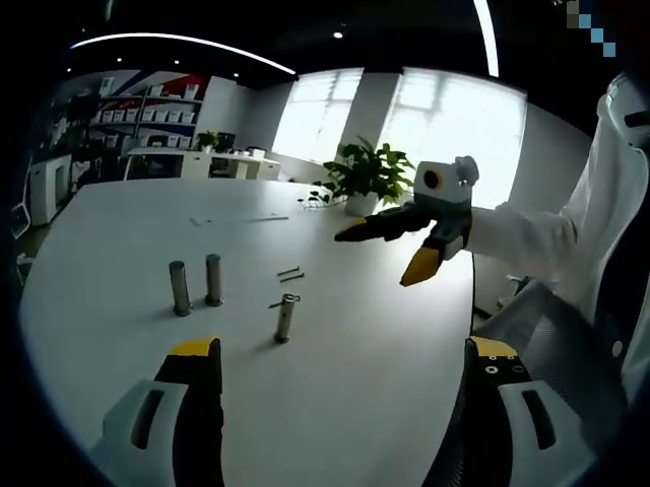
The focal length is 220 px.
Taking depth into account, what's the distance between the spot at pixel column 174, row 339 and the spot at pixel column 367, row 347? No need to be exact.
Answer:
23 cm
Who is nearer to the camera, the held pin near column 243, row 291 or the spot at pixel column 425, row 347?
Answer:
not in the image
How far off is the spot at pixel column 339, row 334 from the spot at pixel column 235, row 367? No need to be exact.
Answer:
14 cm
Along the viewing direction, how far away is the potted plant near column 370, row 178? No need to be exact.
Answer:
86 cm
